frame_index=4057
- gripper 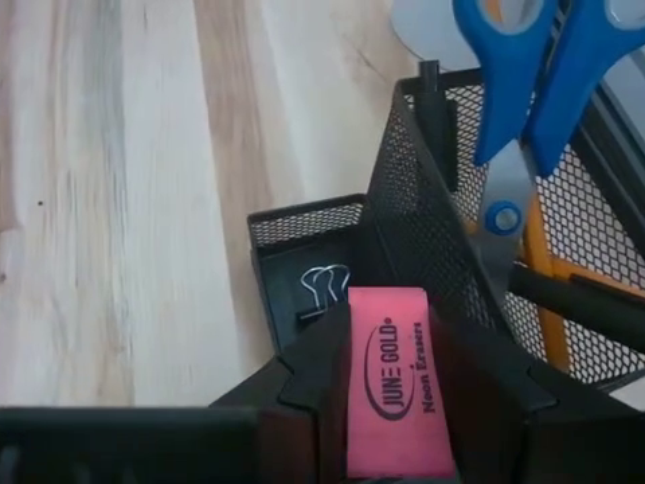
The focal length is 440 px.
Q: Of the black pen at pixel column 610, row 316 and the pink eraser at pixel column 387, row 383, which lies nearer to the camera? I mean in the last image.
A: pink eraser
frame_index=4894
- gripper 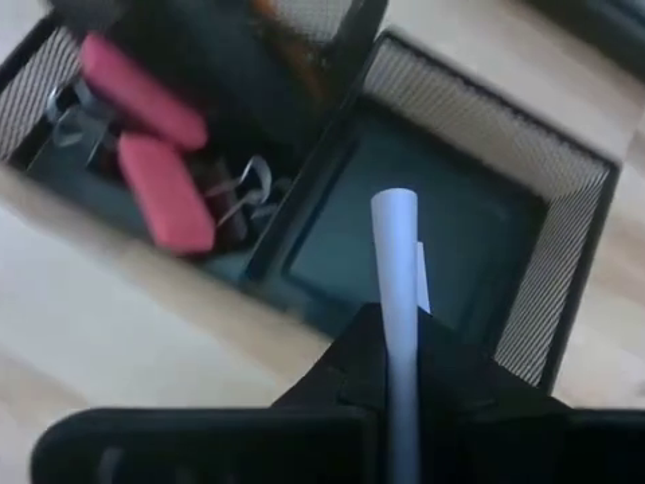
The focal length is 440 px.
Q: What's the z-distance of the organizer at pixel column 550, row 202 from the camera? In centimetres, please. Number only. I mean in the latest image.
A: 19.6
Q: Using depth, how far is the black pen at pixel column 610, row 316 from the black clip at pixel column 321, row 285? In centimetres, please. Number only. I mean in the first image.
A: 12.2
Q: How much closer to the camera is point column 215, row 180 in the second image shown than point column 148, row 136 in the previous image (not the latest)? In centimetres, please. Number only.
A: 6.2
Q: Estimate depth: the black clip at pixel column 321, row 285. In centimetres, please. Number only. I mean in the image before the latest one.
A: 20.6
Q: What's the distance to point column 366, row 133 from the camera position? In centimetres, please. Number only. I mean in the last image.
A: 19.7
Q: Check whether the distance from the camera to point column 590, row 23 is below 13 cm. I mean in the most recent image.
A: No.
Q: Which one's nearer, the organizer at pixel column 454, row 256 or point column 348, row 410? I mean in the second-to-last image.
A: point column 348, row 410
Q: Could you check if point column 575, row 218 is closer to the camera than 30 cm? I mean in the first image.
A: Yes.
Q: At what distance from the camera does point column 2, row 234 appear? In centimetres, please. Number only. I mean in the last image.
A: 17.4
